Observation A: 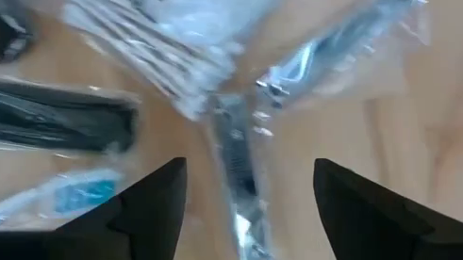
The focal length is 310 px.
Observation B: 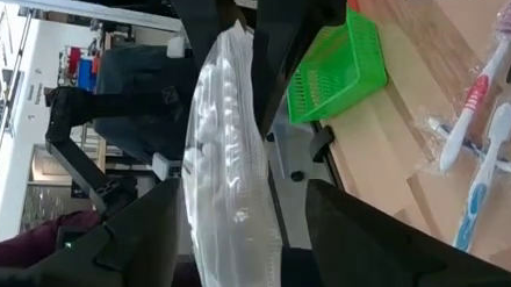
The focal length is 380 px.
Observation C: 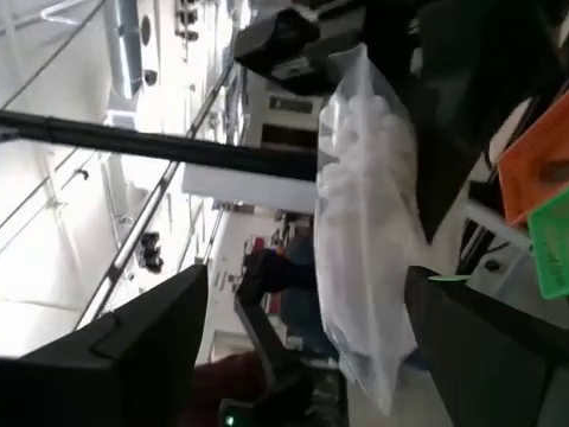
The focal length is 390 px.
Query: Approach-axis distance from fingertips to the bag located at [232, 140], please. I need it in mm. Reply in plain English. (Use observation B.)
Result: Ignoring sideways offset, the bag located at [232, 140] is ahead of the fingertips along the tool axis by 12 mm.
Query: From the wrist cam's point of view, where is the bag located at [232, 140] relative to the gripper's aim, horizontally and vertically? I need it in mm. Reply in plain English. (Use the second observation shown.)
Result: To aim the arm at the bag located at [232, 140], jog it 3 mm to the left and 12 mm up.
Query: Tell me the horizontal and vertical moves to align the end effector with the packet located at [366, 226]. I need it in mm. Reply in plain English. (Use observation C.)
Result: In the wrist camera view, aligning the jaws with the packet located at [366, 226] takes a move of 20 mm to the right and 10 mm up.
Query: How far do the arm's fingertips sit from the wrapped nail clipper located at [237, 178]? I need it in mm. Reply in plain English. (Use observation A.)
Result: Distance from the fingertips to the wrapped nail clipper located at [237, 178]: 41 mm.
